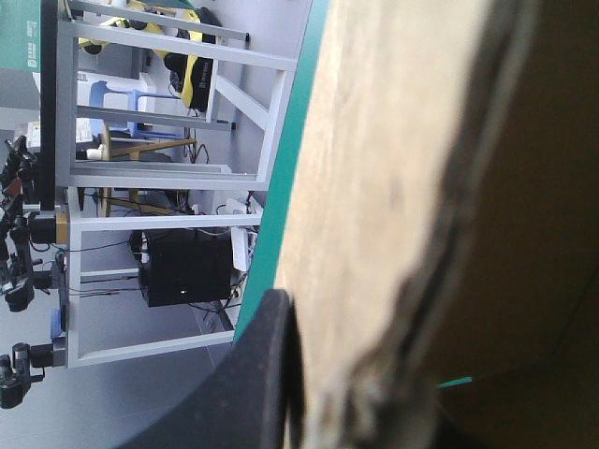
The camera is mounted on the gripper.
Depth estimate for the point at 162,255, please. (in meters) Number only. Answer: 2.76
what is distance between the point at 97,196 and the point at 22,50
(in meters) Number only. Answer: 1.57
Depth estimate for the point at 179,184, please. (in meters) Number only. Answer: 2.43
Is the point at 67,67 at less than 0.87 metres from the camera? Answer: no
What depth would a depth sensor at the camera report for the point at 71,339 (meters)? Number only. Answer: 2.31
How far does the point at 22,50 lie from the point of view of this shot (meters)? Number only. Answer: 2.05
Tell me the distance from the camera to the point at 168,221. (in meters) Number only. Answer: 2.41
